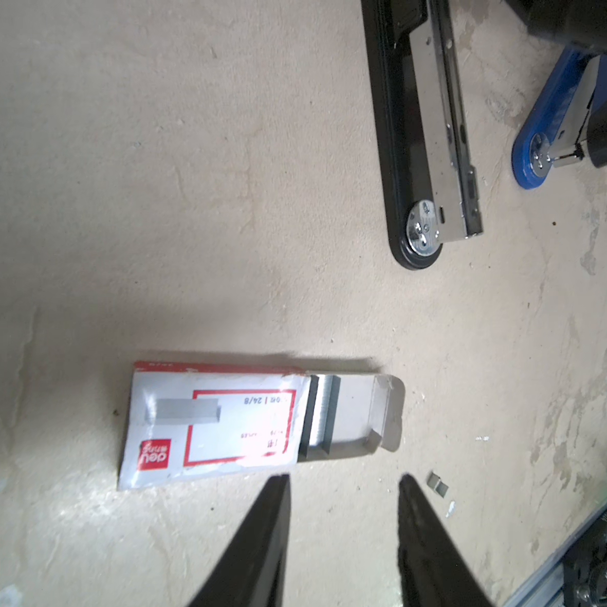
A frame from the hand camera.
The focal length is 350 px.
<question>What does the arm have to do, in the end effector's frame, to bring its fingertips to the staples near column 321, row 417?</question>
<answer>left 0.008 m, down 0.035 m, forward 0.063 m</answer>
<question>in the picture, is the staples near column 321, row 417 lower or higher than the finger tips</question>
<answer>higher</answer>
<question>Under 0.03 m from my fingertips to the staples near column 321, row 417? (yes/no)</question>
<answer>no</answer>
